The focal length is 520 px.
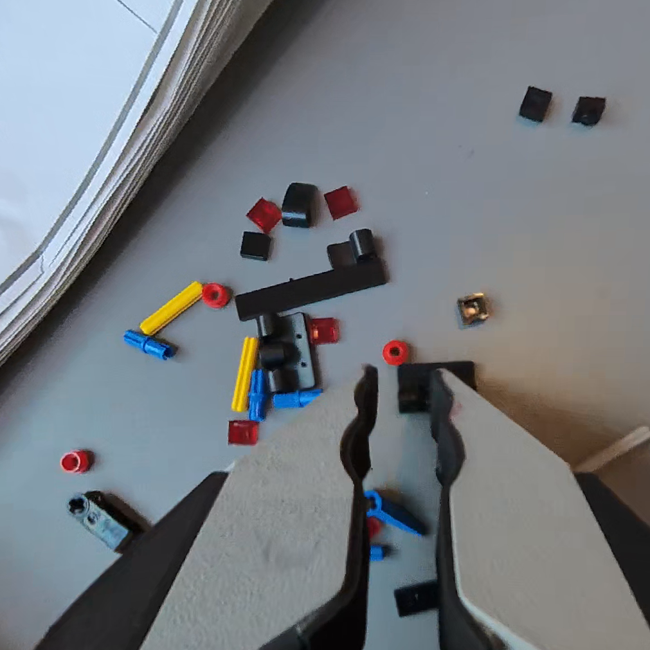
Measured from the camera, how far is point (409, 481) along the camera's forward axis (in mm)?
153

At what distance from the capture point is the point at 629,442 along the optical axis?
0.138 m

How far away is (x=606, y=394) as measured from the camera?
0.147 m

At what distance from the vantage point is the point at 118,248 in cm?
18.8

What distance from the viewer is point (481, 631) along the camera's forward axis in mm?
59

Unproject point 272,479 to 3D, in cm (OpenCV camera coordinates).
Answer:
(-0.9, 2.9, 9.2)

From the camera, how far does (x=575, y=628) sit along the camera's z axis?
0.057 meters

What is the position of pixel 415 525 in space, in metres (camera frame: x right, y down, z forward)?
(0.028, 0.063, 0.146)

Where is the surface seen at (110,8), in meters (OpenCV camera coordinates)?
(-0.053, -0.079, 0.169)

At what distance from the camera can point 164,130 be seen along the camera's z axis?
0.173m

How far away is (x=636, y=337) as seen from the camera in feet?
0.491

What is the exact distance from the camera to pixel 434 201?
172 mm
